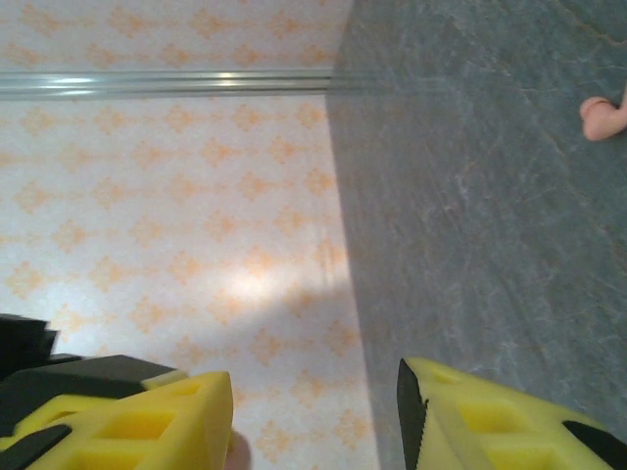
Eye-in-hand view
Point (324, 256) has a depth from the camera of 68.7 centimeters.
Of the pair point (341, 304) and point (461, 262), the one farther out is point (341, 304).
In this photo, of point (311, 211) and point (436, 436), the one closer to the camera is point (436, 436).
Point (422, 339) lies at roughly 41.0 centimeters from the camera.
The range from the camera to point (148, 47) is 65.2 centimeters.
